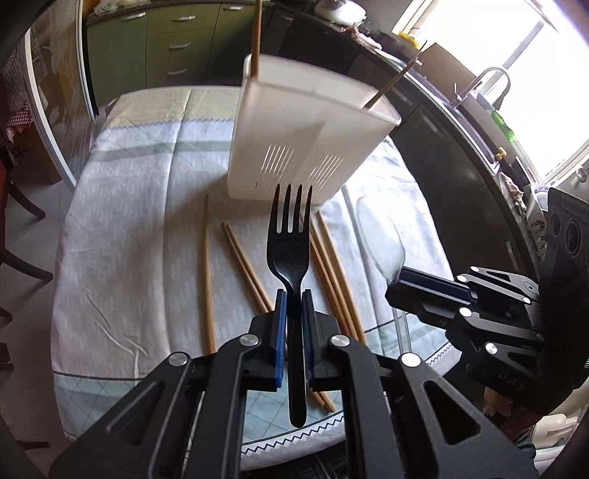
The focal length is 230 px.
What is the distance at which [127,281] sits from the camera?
19.0 cm

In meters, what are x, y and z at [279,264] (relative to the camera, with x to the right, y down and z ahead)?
(-0.007, 0.013, 0.129)

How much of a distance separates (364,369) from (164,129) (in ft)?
1.242

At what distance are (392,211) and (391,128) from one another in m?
0.207

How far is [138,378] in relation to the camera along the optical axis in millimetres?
154

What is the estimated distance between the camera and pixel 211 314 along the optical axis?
209 millimetres

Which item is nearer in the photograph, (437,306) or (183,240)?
(437,306)

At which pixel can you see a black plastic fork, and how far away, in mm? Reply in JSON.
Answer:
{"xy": [291, 236], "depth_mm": 134}

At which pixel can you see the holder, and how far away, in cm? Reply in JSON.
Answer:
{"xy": [302, 136], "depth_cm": 18.5}

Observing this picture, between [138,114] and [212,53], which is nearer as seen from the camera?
[138,114]

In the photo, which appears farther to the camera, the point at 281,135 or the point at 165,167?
the point at 165,167

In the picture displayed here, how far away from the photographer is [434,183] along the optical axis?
80.3 cm

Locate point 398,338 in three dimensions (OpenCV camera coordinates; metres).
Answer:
(0.145, 0.133, 0.266)

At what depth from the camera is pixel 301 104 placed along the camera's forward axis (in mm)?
151

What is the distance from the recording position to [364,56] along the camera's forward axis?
76.8 cm

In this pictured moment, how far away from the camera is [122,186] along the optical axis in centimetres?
22.5

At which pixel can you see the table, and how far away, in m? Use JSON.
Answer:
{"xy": [129, 221], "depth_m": 0.214}

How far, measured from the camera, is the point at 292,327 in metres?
0.115

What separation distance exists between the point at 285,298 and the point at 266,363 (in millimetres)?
45

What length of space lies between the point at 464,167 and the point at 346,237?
2.444ft
